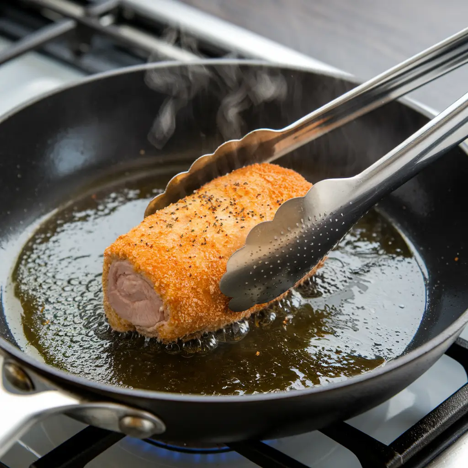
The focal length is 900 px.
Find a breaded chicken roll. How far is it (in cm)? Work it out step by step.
Position in the image: (190, 255)
Endpoints: (114, 328), (282, 167)
Size in the image = sqrt((282 - 114)^2 + (328 - 167)^2) = 233 px
Physical size: about 11.0 cm
Distance from the camera = focal length * physical size / size in the image = 900 * 11.0 / 233 = 42.5 cm
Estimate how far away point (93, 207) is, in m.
0.504
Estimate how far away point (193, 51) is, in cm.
59.6
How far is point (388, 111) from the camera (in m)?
0.522
